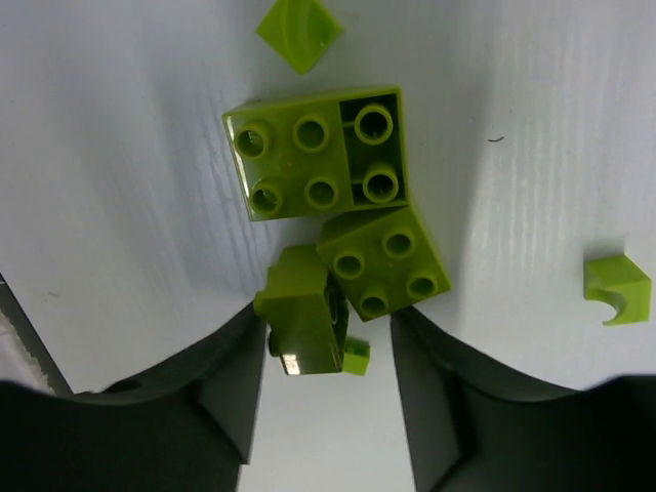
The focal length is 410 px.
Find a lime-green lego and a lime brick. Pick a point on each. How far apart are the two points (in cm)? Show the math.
Lime-green lego: at (616, 282), depth ≈ 12.4 cm
Lime brick: at (381, 255), depth ≈ 11.9 cm
Difference across the image ≈ 7.4 cm
Depth difference = 12.4 - 11.9 = 0.5 cm
Straight-line distance = sqrt(difference across the image^2 + depth difference^2) = sqrt(7.4^2 + 0.5^2) = 7.4 cm
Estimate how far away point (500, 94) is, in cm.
11.3
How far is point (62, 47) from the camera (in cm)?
11.8
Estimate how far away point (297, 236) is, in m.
0.141
